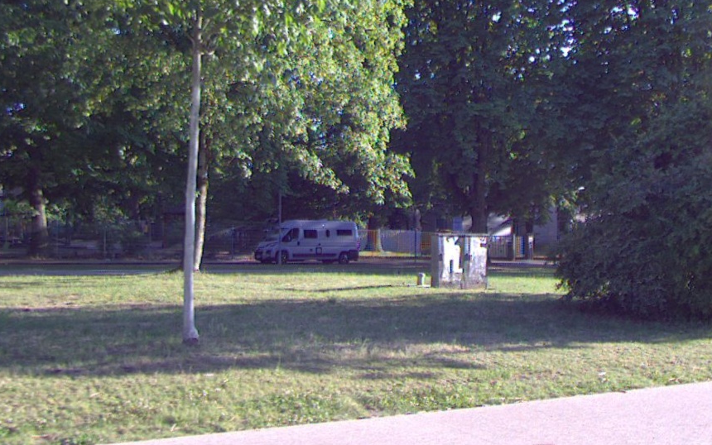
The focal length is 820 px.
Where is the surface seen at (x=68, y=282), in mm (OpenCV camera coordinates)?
(-5823, 1176, 16442)

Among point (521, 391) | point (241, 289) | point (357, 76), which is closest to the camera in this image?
point (521, 391)

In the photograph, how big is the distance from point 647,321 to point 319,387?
683 centimetres

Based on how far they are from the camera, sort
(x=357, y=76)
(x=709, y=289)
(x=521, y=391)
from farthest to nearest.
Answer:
(x=357, y=76)
(x=709, y=289)
(x=521, y=391)

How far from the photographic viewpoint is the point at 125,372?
6.73m

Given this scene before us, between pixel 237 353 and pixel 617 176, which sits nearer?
pixel 237 353

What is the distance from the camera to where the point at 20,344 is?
26.3 feet

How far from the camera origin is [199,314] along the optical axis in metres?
11.0

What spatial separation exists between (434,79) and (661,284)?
25.2 meters

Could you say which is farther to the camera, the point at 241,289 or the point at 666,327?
the point at 241,289

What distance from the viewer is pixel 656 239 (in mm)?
13005

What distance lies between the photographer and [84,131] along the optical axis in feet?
90.7

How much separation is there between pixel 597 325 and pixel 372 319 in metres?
3.05

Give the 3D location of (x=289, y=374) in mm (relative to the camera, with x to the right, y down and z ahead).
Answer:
(-591, 1294, 7160)

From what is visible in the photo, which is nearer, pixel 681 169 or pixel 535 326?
pixel 535 326

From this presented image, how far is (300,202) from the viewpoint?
54.7 m

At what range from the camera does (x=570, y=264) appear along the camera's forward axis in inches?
540

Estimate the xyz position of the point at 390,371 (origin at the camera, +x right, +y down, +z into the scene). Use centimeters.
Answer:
(32, 135, 761)

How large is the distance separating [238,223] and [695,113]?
44658 millimetres

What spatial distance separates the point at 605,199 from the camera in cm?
1344

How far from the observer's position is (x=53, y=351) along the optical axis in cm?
758

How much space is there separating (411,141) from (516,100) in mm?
5832

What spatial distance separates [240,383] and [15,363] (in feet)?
6.28
